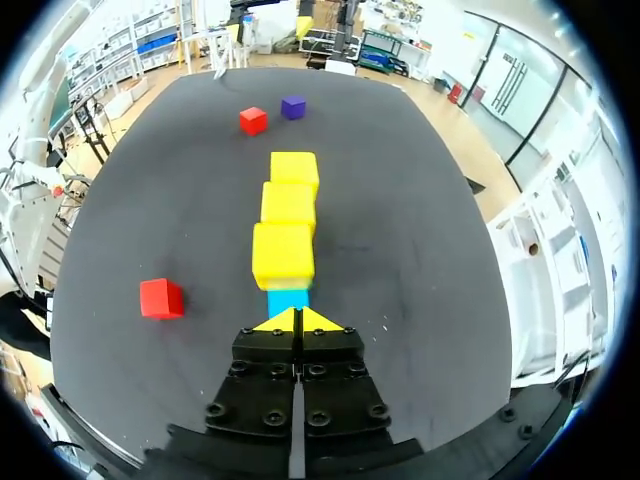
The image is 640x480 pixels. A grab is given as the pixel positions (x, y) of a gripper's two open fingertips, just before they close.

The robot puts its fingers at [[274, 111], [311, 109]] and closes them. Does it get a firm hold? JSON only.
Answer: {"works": true}

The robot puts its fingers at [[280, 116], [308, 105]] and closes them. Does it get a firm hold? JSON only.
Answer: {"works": true}

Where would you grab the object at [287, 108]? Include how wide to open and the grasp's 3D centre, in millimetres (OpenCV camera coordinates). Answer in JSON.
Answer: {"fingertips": [[274, 109], [310, 110]], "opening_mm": 61, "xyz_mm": [-23, -207, 311]}

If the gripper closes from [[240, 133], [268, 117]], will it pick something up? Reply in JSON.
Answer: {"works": true}

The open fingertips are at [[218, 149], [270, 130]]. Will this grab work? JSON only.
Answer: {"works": false, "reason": "misses"}

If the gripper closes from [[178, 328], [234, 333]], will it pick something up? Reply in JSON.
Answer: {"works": false, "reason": "finger_hits_object"}

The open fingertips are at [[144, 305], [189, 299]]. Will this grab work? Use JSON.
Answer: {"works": true}

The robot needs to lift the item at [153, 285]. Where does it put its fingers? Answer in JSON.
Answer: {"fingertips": [[154, 325], [181, 281]]}

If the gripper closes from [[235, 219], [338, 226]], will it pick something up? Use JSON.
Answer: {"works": true}

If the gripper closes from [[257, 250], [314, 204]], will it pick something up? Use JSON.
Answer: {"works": false, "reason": "too_narrow"}

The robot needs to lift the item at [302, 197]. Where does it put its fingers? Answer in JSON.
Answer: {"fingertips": [[249, 222], [326, 229]]}

